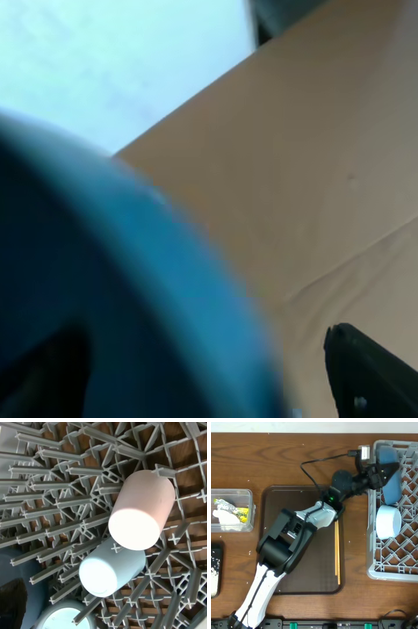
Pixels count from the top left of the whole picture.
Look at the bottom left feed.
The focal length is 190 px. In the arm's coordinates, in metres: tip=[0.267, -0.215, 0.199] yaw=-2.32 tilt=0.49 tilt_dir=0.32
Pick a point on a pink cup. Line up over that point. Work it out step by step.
Pink cup: pixel (140, 508)
Spot straight below the gripper: (175, 535)
Gap right in the picture ≈ -0.030 m
Gap up in the picture ≈ 0.032 m
Picture right, in the arm's axes = (cos(yaw), sin(yaw)) = (cos(-2.32), sin(-2.32)) = (-0.681, -0.732)
Picture up, in the arm's axes = (-sin(yaw), cos(yaw)) = (0.732, -0.681)
Move = gap right · picture right + gap up · picture up = -0.030 · (-0.681, -0.732) + 0.032 · (0.732, -0.681) = (0.044, 0.000) m
Goal = tip + move = (0.267, -0.215) + (0.044, 0.000) = (0.311, -0.215) m
Length of the move = √(0.044² + 0.000²) = 0.044 m
Lined up before the move (within 0.02 m)? 0.044 ≥ 0.02, so no
